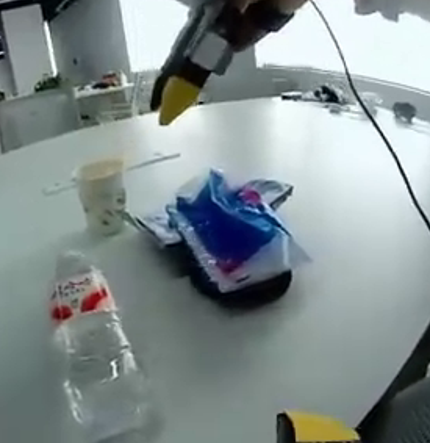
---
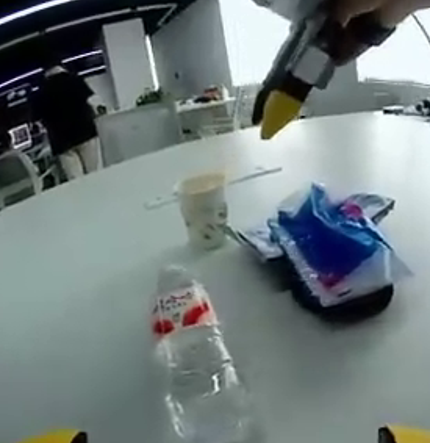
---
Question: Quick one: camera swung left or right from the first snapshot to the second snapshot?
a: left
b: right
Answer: a

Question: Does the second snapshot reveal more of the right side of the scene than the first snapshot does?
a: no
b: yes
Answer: a

